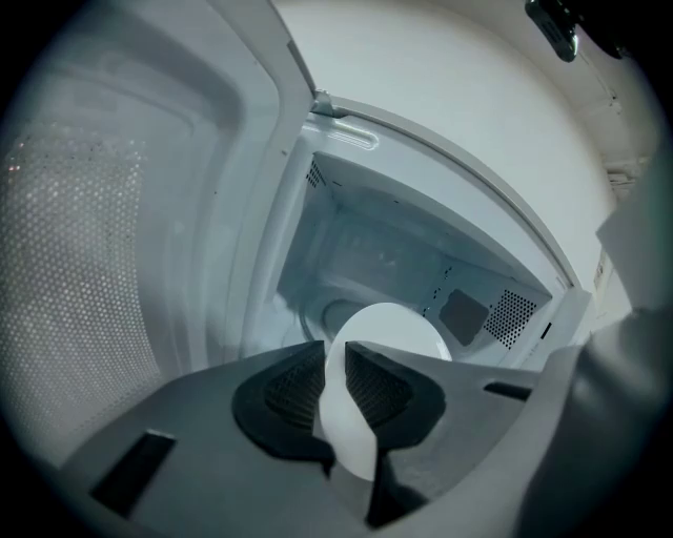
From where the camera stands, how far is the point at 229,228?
0.219 ft

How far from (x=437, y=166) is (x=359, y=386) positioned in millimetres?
150

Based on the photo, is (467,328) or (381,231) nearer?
(467,328)

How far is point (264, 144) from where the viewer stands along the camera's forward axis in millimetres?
59

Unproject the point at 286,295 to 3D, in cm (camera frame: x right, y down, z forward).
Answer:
(-7.4, 4.3, 22.9)

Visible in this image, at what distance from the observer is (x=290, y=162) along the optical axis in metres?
0.085

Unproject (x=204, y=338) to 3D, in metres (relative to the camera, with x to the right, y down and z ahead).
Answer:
(-0.081, 0.045, 0.077)

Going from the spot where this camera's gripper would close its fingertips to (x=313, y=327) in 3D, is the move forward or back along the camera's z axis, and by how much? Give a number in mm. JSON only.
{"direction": "forward", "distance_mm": 98}

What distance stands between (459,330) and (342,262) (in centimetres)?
28.1

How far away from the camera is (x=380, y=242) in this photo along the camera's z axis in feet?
1.178

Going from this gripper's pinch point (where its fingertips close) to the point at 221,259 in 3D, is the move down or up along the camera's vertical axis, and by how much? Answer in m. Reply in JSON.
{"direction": "up", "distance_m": 0.057}

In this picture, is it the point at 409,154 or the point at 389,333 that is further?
the point at 389,333

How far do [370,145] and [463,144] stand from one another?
0.065 meters

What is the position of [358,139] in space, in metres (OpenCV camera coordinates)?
(0.014, -0.080, 0.083)

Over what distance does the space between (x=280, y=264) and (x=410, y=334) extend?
0.139 metres

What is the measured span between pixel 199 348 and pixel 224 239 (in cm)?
7.2

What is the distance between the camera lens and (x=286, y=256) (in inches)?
5.15

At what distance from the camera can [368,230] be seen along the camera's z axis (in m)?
0.356

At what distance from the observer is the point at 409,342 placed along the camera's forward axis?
13.9 cm

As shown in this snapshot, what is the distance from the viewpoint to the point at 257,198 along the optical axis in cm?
7.3

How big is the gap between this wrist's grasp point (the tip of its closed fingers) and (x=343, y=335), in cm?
0.9

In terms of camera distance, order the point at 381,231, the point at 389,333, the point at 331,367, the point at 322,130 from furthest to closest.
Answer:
the point at 381,231 → the point at 389,333 → the point at 331,367 → the point at 322,130

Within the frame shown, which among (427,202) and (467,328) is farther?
(467,328)

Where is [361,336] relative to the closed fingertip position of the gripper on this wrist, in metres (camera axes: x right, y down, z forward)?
(0.013, 0.006, 0.016)

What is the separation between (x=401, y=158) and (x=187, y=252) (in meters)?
0.124

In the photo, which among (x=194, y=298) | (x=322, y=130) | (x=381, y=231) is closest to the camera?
(x=194, y=298)

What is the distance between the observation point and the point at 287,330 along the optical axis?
0.581ft
